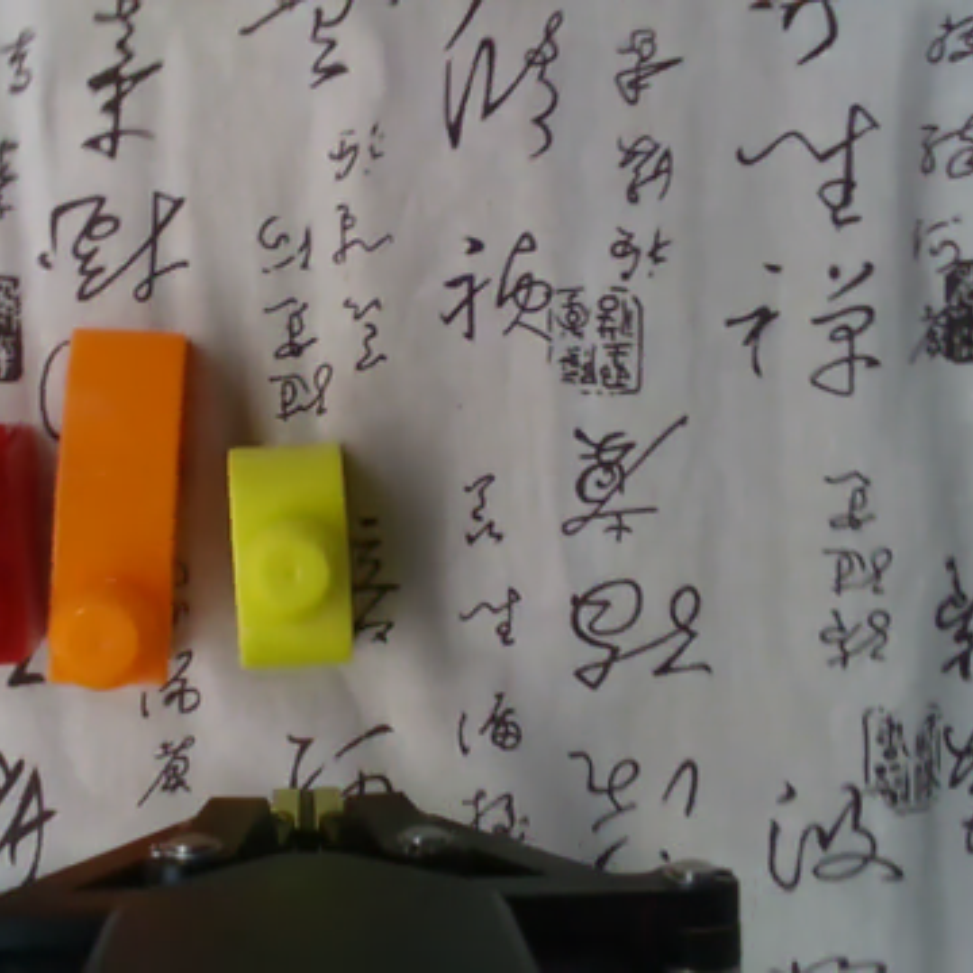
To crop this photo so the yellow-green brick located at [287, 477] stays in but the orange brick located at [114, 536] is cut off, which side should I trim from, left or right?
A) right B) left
B
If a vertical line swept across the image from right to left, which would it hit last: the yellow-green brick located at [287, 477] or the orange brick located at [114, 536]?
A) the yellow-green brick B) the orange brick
B
